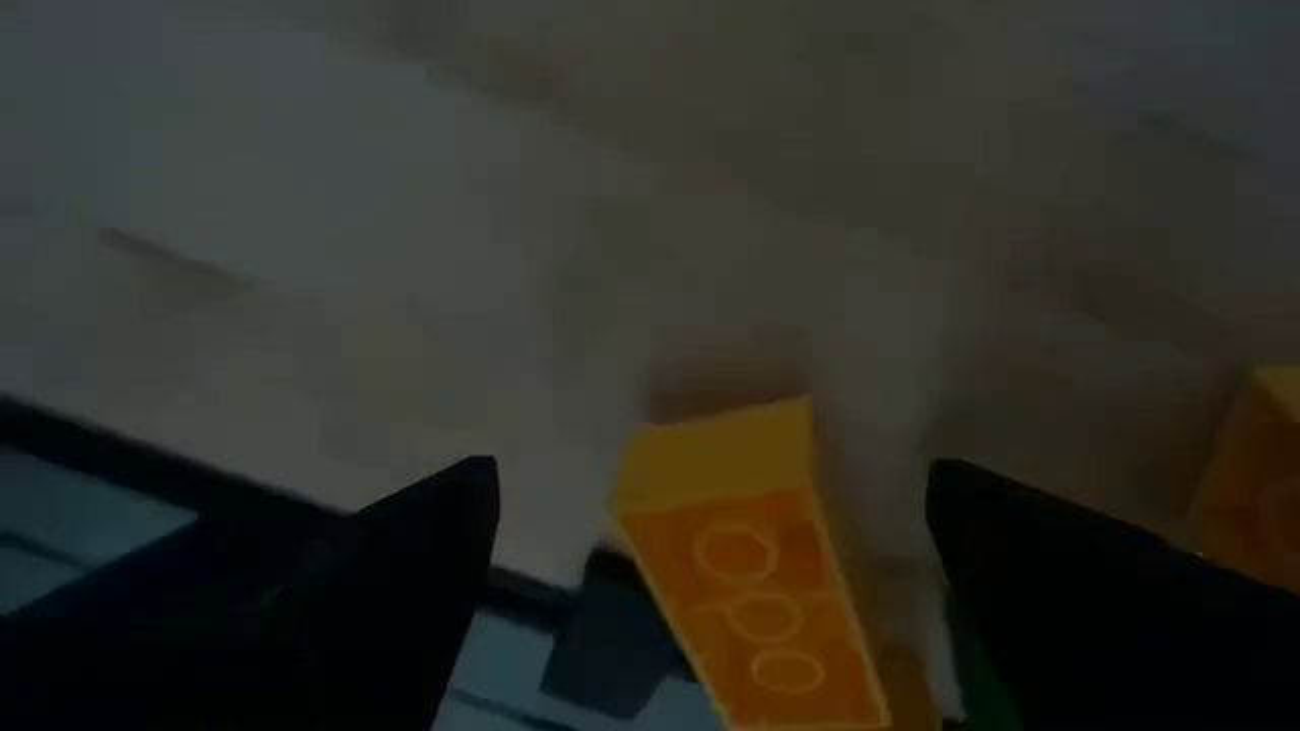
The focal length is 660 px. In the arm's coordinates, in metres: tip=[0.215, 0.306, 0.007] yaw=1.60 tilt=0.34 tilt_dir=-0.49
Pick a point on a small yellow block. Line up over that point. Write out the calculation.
Small yellow block: at (720, 500)
Spot straight below the gripper: (720, 480)
Offset right in the picture ≈ 0.000 m
Offset up in the picture ≈ 0.009 m, ignoring height (the point only appears below the landing spot because of the viewpoint)
Picture right, in the arm's axes = (cos(yaw), sin(yaw)) = (cos(1.60), sin(1.60)) = (-0.029, 1.000)
Picture up, in the arm's axes = (-sin(yaw), cos(yaw)) = (-1.000, -0.029)
Move = offset right * picture right + offset up * picture up = 0.000 * (-0.029, 1.000) + 0.009 * (-1.000, -0.029) = (-0.009, 0.000) m
New position = tip + move = (0.215, 0.306) + (-0.009, 0.000) = (0.206, 0.306) m
Length of the move = sqrt((-0.009)^2 + 0.000^2) = 0.009 m
Lined up already (within 0.02 m)? 0.009 < 0.02, so yes
